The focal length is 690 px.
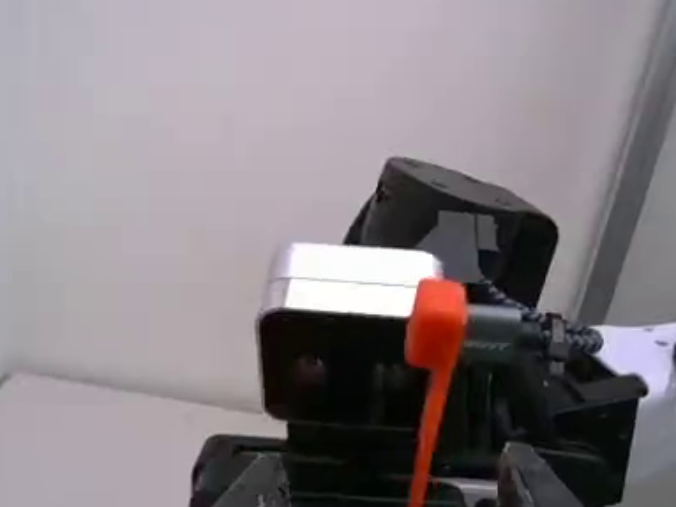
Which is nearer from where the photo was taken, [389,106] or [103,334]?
[389,106]

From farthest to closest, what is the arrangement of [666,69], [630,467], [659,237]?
[659,237] > [666,69] > [630,467]

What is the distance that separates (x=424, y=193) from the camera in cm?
24.1

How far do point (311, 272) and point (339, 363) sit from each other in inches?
0.87

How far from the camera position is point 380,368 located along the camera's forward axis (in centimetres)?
16.3

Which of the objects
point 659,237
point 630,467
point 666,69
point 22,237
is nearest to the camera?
point 630,467

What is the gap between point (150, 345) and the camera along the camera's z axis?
1009 mm

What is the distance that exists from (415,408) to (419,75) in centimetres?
73.5

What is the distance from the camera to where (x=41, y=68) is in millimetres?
888

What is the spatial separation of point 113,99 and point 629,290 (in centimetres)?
72.6

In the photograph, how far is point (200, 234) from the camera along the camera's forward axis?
946 mm

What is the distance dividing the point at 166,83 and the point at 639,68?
0.596 metres

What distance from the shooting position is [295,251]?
0.168 meters

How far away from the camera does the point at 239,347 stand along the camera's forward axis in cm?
100.0

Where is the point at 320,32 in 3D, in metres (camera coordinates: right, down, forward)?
(-0.021, -0.273, 0.847)

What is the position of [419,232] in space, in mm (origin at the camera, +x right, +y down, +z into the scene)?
(28, -7, 236)

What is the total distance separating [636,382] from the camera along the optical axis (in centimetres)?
30.6

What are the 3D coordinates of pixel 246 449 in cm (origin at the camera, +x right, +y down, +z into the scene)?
(-2.8, 5.9, 21.4)

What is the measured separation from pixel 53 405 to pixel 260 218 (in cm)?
38.2

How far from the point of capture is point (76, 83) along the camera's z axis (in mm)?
892

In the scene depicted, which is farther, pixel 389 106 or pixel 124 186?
pixel 124 186

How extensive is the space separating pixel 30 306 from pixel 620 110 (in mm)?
843
